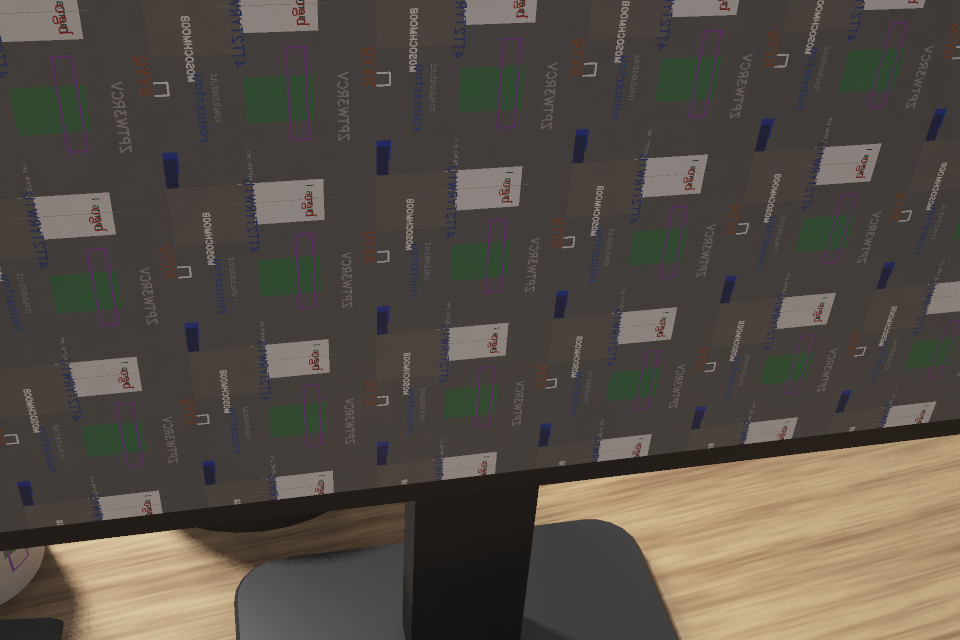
[INFO] point 796,293 distance from lens (cm): 45.0
[INFO] point 796,293–point 152,541 distance (cm): 37.5
[INFO] Euclidean point 511,536–point 724,99 (cm): 22.7
[INFO] point 152,541 camera distance (cm): 62.6
[INFO] point 511,536 range from camera (cm): 51.8
[INFO] depth order point 480,430 vs point 878,501 - farther: point 878,501
[INFO] range to point 724,99 (cm): 38.7
[INFO] point 554,634 depth (from camera) (cm): 58.0
